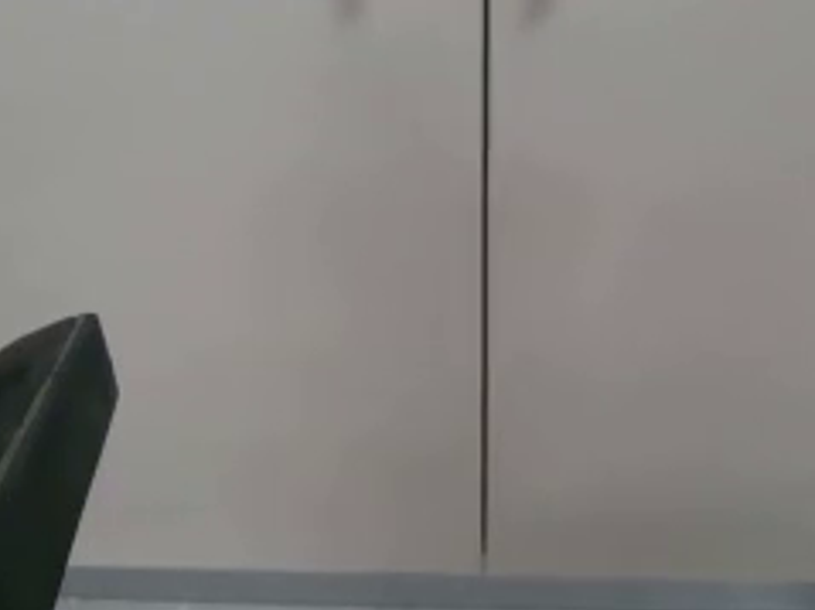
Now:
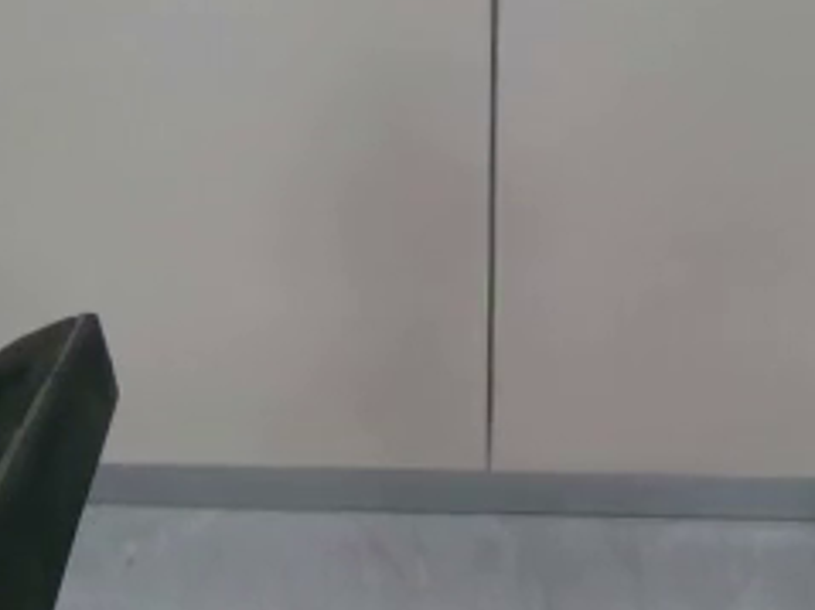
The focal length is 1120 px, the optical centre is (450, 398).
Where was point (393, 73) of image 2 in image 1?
[371, 165]
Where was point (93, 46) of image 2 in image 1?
[29, 137]
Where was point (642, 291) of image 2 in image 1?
[653, 392]
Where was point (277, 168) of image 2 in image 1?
[243, 266]
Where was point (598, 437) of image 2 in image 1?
[603, 539]
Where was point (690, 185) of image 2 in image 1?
[707, 283]
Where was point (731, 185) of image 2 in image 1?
[753, 283]
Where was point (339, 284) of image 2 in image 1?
[315, 386]
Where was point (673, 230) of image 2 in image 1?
[688, 329]
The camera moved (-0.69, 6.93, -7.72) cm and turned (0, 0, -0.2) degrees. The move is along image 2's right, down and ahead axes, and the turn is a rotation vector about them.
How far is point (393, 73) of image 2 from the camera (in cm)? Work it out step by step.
Same point in image 1: (371, 165)
Lens distortion: small
Without the rotation = (371, 165) rotated by (0, 0, 0.2) degrees = (372, 165)
Parallax in y = 165 - 73 = 92 px
Pixels from centre = 165 - 398 = -233 px
Depth = (focal length · move down - pixels from centre · move ahead) / parallax = (1120 · 6.93 - (-233) · (-7.72)) / 92 = (7761.6 - 1798.76) / 92 = 5962.84 / 92 = 64.8 cm
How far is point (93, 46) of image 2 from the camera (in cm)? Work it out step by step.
Same point in image 1: (29, 137)
Lens distortion: small
Without the rotation = (29, 137) rotated by (0, 0, 0.2) degrees = (30, 136)
Parallax in y = 136 - 46 = 90 px
Pixels from centre = 136 - 398 = -262 px
Depth = (focal length · move down - pixels from centre · move ahead) / parallax = (1120 · 6.93 - (-262) · (-7.72)) / 90 = (7761.6 - 2022.64) / 90 = 5738.96 / 90 = 63.8 cm
